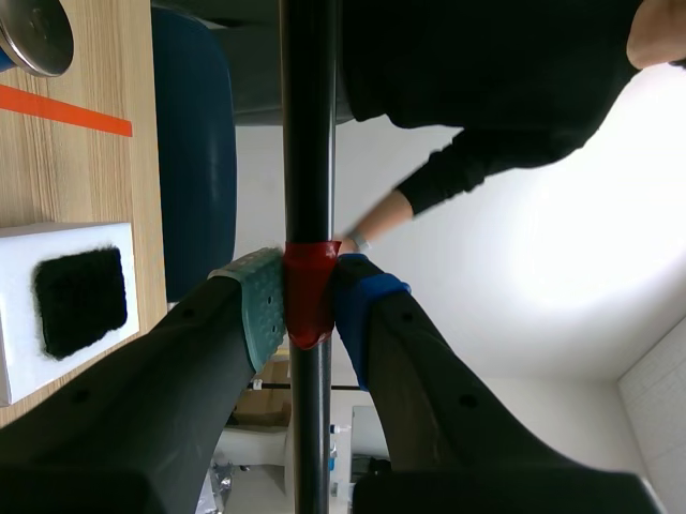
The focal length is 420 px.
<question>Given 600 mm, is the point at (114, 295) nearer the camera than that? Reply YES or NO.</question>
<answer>YES.</answer>
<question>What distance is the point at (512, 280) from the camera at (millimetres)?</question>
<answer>It's 1972 mm away.</answer>
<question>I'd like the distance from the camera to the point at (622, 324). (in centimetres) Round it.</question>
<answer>Depth: 221 cm.</answer>
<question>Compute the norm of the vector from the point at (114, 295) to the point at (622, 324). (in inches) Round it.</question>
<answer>Roughly 99 in in a straight line.</answer>
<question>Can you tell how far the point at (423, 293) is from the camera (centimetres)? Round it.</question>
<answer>208 cm or so.</answer>
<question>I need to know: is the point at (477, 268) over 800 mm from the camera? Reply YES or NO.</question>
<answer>YES.</answer>
